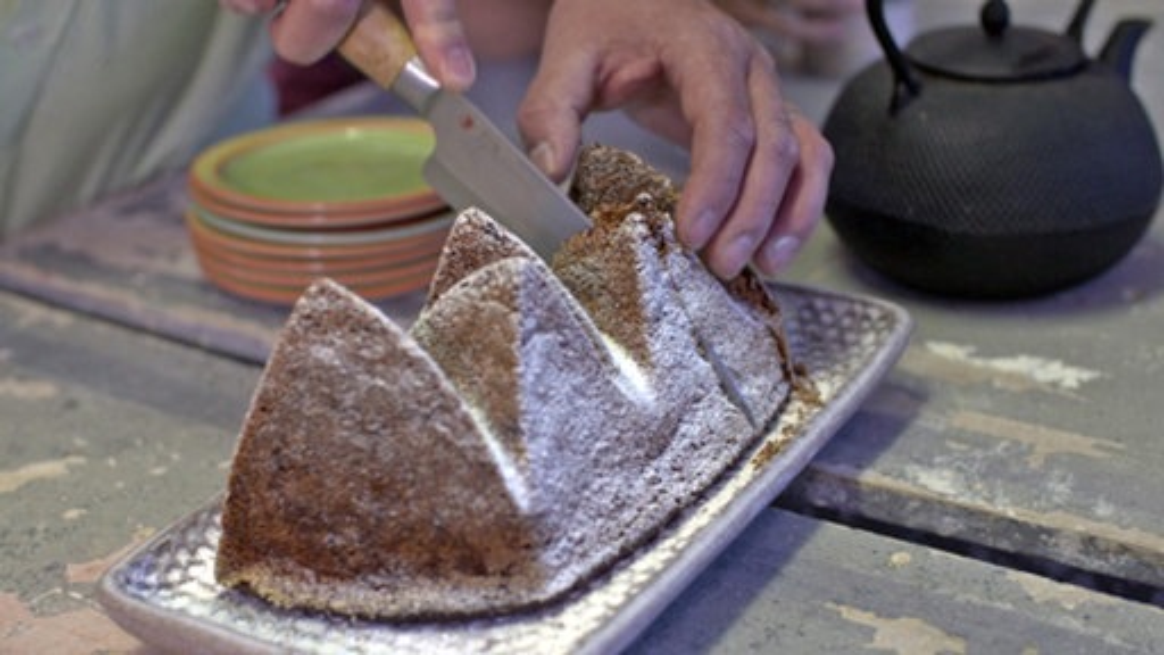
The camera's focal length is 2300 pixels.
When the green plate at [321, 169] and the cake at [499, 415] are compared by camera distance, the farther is the green plate.
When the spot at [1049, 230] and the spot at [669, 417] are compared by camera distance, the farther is the spot at [1049, 230].
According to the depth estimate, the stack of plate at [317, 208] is 50.4 inches from the camera.
